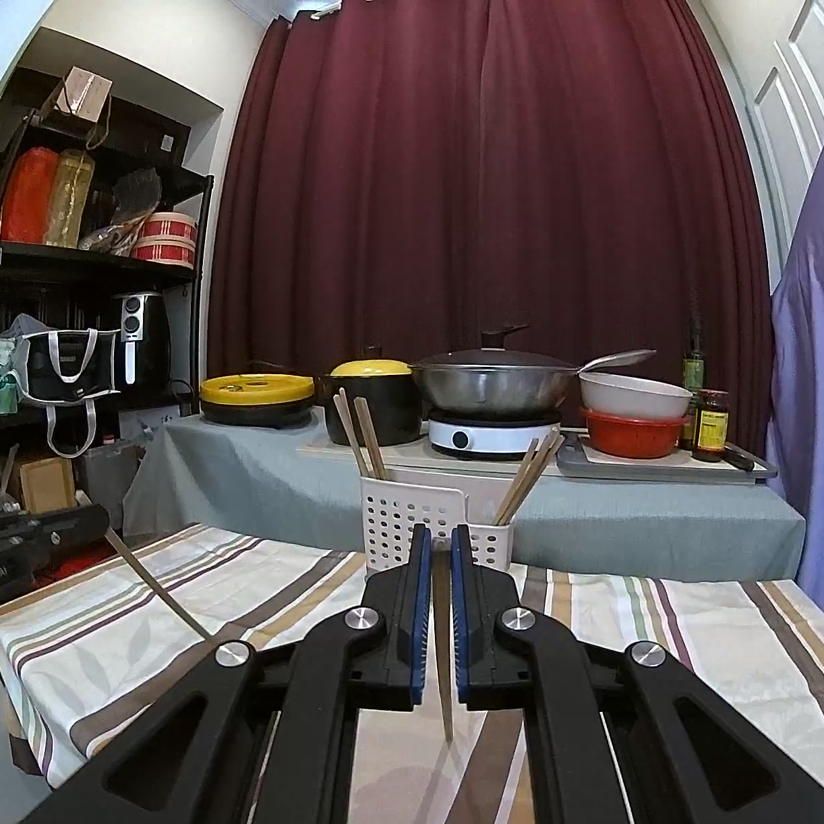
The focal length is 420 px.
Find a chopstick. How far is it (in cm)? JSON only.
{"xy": [360, 403], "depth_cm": 44.7}
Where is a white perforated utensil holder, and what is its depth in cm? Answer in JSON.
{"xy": [394, 506], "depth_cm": 48.6}
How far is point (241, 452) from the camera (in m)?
0.777
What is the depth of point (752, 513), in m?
0.508
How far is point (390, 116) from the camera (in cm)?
105.4
